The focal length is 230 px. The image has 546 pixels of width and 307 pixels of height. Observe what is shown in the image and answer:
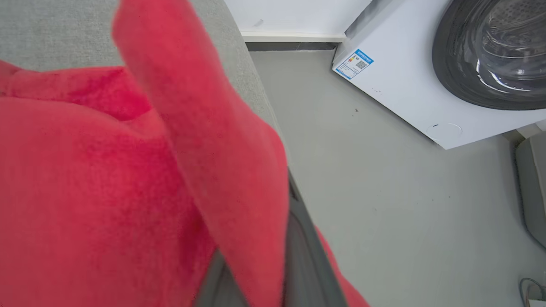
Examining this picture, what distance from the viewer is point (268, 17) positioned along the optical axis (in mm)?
587

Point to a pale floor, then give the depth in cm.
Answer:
(364, 196), 66.2 cm

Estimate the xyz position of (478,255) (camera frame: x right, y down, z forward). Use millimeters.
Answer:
(664, 332, 724)

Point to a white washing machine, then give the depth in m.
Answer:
(402, 94), 0.741 m

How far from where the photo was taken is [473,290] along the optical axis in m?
0.664

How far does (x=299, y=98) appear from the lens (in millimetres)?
714

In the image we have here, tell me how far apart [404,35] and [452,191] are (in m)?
0.564

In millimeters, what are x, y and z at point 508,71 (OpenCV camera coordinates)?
(599, -210, 564)

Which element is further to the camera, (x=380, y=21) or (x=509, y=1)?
(x=380, y=21)

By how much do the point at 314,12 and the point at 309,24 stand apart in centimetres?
4.5

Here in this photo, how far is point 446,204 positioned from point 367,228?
0.365 m

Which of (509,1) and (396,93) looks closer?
(509,1)

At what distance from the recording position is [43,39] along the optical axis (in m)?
0.151

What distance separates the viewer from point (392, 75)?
69.8 centimetres

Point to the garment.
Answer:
[84,196]

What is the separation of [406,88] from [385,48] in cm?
15.0

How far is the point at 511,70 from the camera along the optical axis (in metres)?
0.558

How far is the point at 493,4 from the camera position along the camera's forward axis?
482mm

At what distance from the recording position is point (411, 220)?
27.49 inches

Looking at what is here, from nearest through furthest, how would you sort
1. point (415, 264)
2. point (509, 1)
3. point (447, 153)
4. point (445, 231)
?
point (509, 1)
point (415, 264)
point (445, 231)
point (447, 153)
